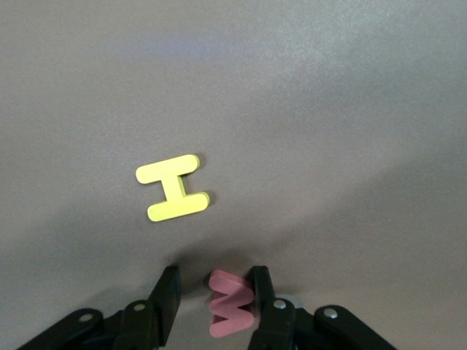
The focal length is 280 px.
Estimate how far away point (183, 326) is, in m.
0.160
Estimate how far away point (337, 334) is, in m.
0.095
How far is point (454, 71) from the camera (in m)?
0.139
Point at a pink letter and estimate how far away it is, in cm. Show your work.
Location: (231, 307)
Edge pixels: (230, 274), (232, 333)
Apparent size = √((232 − 230)² + (333 − 274)²) = 59 px
Actual size ≈ 3.3 cm
Depth = focal length × actual size / apparent size = 280 × 3.3 / 59 = 15.7 cm
